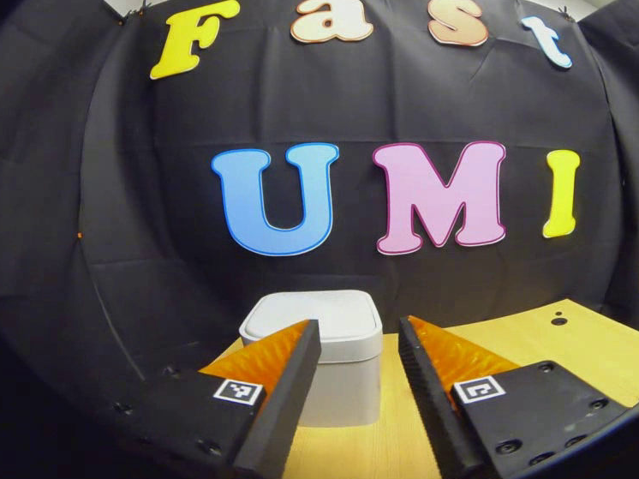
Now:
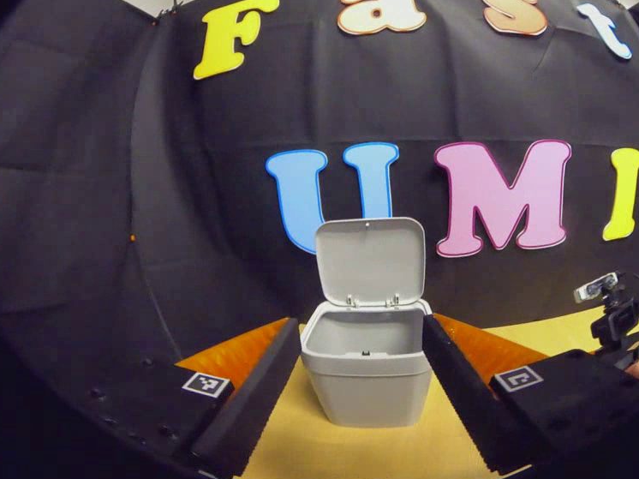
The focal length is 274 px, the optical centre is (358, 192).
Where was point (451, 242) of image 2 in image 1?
[391, 239]
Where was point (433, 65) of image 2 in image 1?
[376, 72]
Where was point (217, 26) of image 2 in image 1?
[179, 28]
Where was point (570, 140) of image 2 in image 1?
[504, 142]
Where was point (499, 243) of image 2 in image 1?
[439, 241]
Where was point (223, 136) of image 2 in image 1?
[173, 135]
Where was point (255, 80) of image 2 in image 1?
[208, 81]
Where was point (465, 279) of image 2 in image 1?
[407, 277]
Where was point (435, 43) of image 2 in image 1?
[379, 52]
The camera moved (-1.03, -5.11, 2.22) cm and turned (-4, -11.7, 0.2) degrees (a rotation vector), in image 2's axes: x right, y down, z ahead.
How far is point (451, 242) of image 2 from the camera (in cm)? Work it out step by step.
Same point in image 1: (391, 239)
Lens distortion: too large to triangulate
Estimated depth ≈ 63.9 cm
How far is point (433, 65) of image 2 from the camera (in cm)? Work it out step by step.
Same point in image 1: (376, 72)
Lens distortion: too large to triangulate
Estimated depth ≈ 59.3 cm
